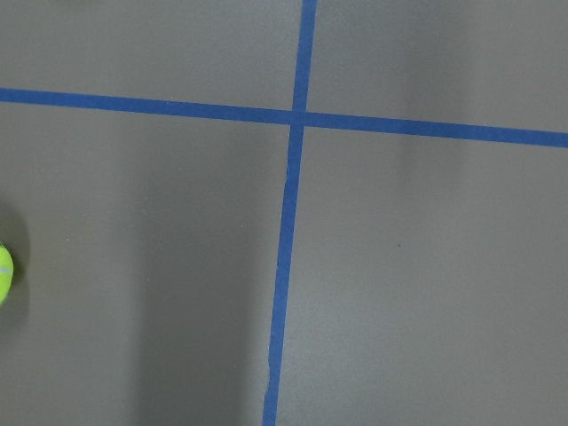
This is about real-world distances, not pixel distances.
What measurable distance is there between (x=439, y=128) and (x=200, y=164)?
174 mm

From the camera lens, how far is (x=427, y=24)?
0.931 ft

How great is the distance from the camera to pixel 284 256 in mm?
303

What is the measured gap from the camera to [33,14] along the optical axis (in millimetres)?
301

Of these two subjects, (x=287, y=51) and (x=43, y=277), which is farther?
(x=43, y=277)

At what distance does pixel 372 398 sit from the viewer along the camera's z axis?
306 mm

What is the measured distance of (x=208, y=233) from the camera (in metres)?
0.305

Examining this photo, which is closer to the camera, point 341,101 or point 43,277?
point 341,101

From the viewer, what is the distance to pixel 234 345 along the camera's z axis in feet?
1.015

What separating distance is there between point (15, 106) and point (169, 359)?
0.734 ft

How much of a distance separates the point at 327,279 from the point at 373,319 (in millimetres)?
45

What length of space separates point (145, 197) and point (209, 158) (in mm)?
57

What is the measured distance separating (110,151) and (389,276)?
22.6cm

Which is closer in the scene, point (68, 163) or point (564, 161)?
point (564, 161)

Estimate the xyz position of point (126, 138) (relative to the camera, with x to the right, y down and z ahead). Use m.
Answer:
(-0.117, -0.054, 0.303)

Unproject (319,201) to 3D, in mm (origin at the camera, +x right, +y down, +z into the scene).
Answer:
(25, -8, 298)

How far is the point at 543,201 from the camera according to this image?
0.288 meters

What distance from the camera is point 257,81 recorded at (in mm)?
294

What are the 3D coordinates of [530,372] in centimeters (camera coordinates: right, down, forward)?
(18.0, 11.7, 29.8)

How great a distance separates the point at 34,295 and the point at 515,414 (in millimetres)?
374

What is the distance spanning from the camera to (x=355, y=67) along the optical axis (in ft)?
0.948
